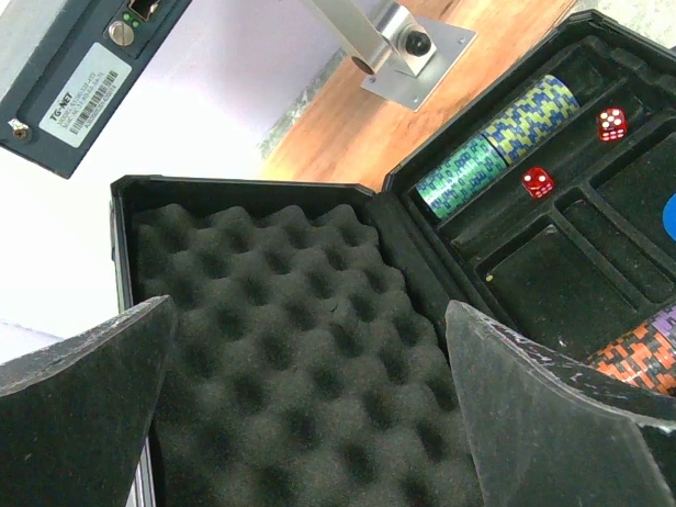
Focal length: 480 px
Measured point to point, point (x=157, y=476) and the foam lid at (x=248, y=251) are 17.0 centimeters apart.
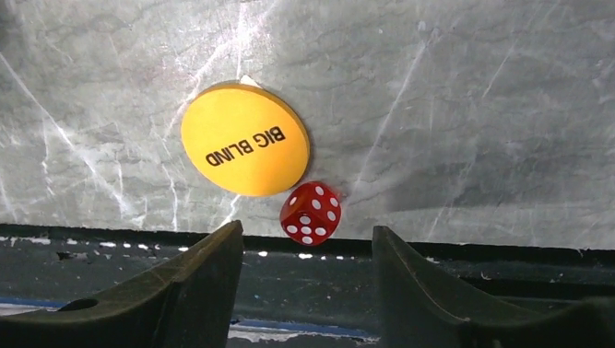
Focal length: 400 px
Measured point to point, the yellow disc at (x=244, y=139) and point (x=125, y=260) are 11.6 centimeters apart.
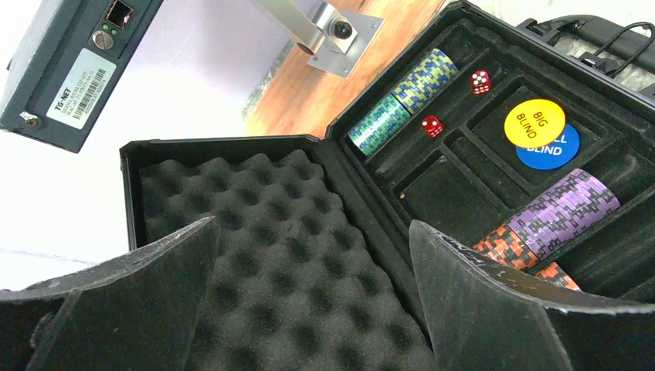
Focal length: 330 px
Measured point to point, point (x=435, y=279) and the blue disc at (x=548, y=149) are 25.2 centimeters apart.
